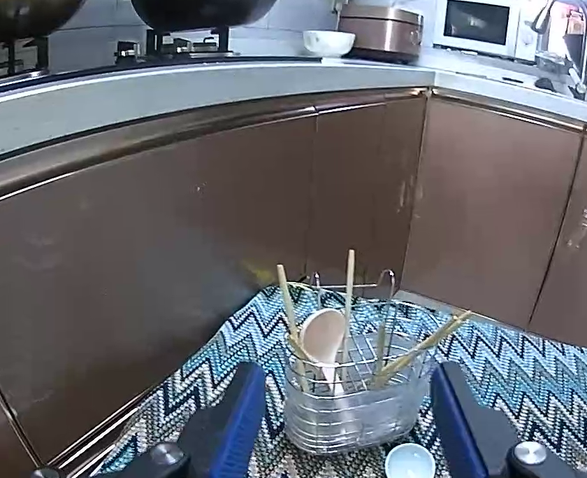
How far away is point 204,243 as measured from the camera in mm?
548

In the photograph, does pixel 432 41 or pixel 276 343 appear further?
pixel 432 41

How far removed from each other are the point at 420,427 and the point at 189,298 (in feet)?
1.07

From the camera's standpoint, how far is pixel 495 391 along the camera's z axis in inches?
18.74

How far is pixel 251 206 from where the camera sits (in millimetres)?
610

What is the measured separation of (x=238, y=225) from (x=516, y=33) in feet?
4.51

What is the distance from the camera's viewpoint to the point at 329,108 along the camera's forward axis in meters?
0.71

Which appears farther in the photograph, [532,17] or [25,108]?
[532,17]

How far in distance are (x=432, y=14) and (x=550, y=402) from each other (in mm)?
1572

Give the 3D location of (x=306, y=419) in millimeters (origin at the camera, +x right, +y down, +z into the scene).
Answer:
(9, 167, 376)

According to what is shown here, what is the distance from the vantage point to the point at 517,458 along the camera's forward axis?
6.7 cm

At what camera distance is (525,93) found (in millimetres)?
976

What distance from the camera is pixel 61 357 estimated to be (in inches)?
15.44

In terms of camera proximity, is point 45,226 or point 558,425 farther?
point 558,425

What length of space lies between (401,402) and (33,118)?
42.0 centimetres

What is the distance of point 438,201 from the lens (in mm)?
1226

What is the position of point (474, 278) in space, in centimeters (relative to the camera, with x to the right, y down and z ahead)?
(55.5, 11.9, 124.1)
